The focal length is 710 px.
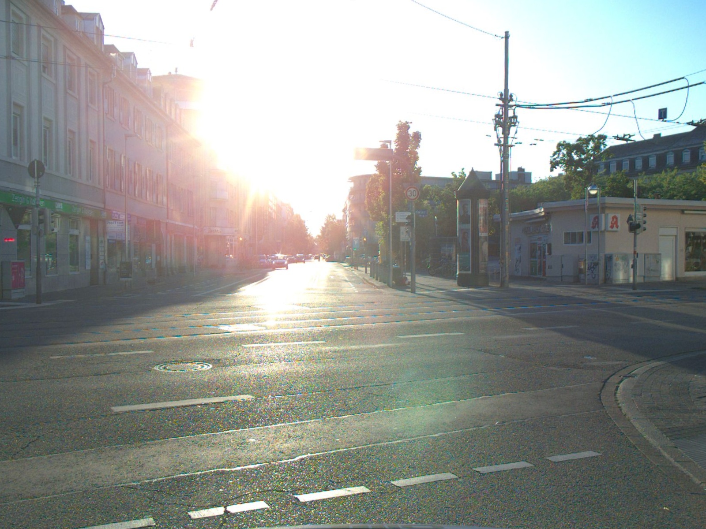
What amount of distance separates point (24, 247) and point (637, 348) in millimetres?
24316

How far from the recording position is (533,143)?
30993 mm

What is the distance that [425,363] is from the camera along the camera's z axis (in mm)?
9958

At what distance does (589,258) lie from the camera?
33.5m

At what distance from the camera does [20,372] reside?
9131 mm

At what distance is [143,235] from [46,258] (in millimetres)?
16290

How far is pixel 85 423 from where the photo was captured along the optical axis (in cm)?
647

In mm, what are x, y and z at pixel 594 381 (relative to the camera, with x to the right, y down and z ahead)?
(2933, 1363, 8671)

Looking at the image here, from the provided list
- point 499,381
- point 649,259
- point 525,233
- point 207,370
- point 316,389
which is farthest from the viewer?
point 525,233

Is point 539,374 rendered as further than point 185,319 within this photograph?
No

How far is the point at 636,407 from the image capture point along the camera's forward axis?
7248 mm

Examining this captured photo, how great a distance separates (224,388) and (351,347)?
367cm

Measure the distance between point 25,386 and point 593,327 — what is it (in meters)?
10.8

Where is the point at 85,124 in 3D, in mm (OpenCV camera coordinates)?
(-13034, -6497, 34661)

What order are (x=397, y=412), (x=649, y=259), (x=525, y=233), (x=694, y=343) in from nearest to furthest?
1. (x=397, y=412)
2. (x=694, y=343)
3. (x=649, y=259)
4. (x=525, y=233)

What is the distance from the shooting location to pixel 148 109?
4719 centimetres

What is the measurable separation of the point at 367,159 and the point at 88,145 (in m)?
14.9

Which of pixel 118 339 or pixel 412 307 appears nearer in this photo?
pixel 118 339

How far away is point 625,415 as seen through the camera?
6.96 meters

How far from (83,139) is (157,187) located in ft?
50.4

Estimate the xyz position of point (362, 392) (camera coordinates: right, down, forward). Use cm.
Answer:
(11, 137, 797)

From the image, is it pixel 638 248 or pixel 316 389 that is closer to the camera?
pixel 316 389

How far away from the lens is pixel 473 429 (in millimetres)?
6427
